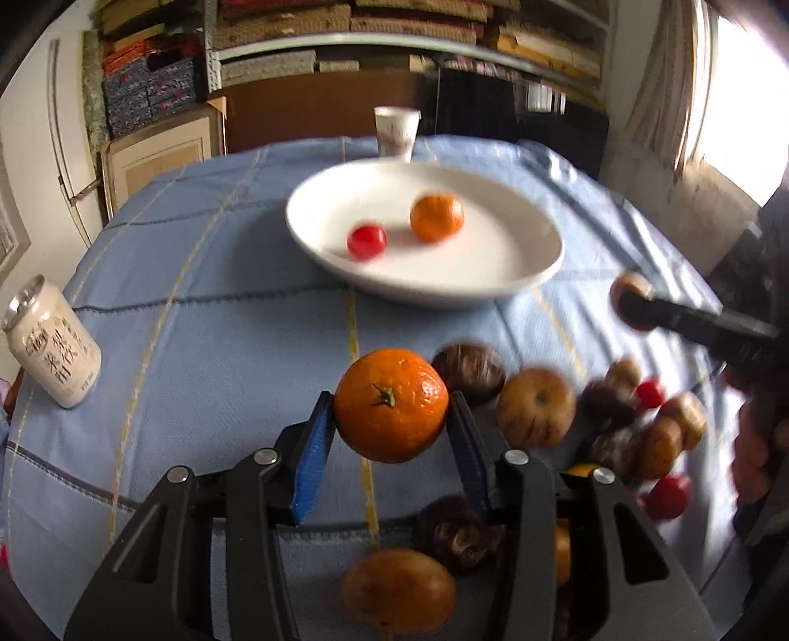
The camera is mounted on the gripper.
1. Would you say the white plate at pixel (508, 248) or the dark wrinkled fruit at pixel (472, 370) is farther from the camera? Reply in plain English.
Of the white plate at pixel (508, 248) and the dark wrinkled fruit at pixel (472, 370), the one with the larger depth is the white plate.
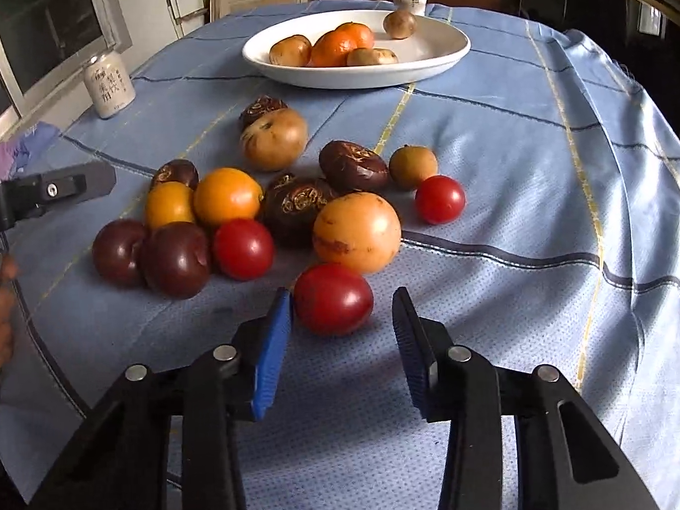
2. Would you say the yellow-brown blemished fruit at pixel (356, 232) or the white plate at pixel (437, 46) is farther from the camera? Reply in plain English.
Of the yellow-brown blemished fruit at pixel (356, 232) and the white plate at pixel (437, 46), the one with the larger depth is the white plate.
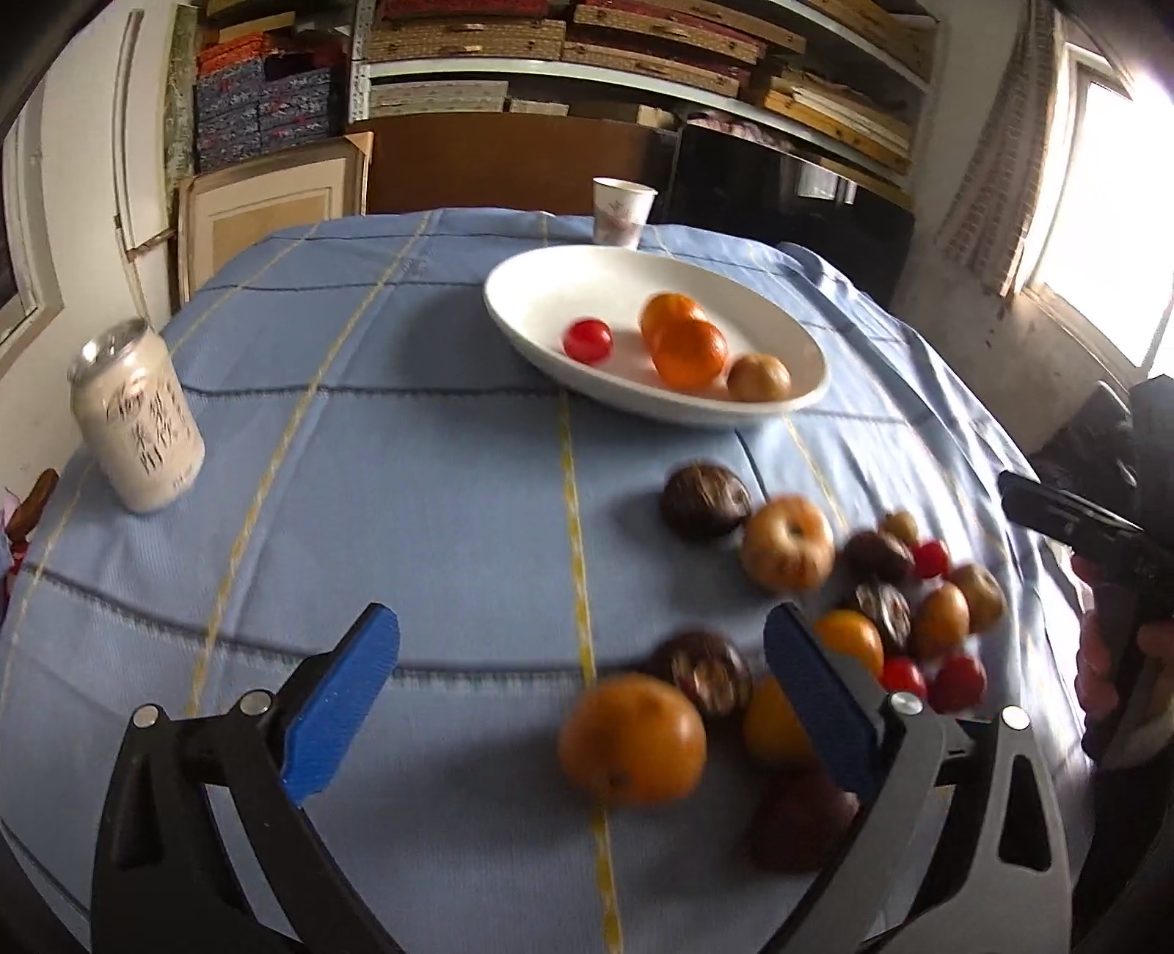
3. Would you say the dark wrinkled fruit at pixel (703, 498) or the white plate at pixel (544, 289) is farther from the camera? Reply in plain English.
Of the dark wrinkled fruit at pixel (703, 498) and the white plate at pixel (544, 289), the one with the larger depth is the white plate.
